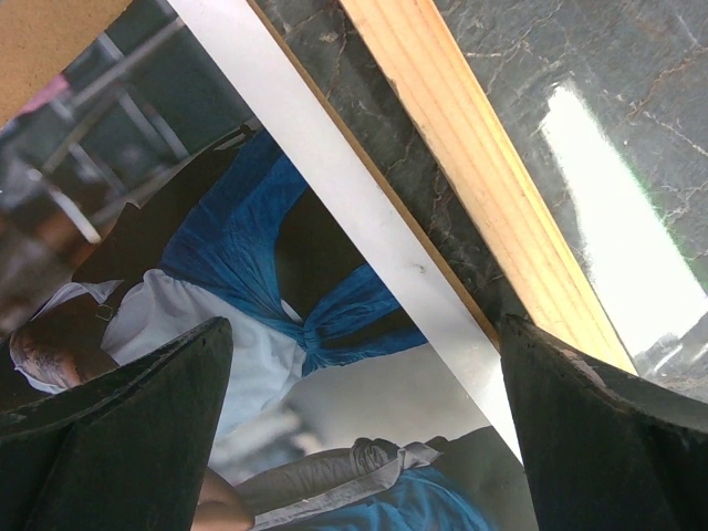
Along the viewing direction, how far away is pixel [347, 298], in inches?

5.8 inches, roughly.

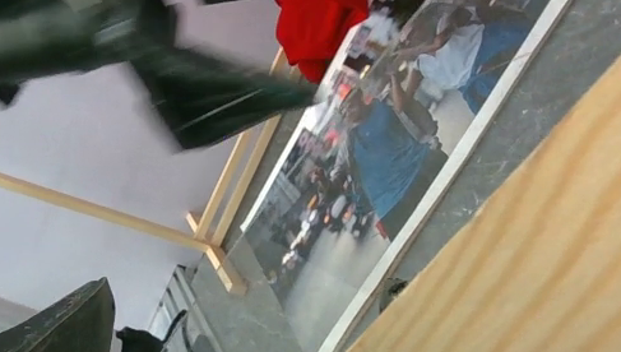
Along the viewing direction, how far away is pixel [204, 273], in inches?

32.3 inches, roughly.

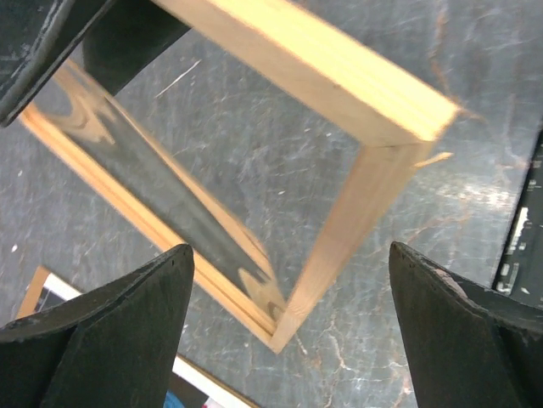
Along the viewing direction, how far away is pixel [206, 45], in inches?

17.1 inches, roughly.

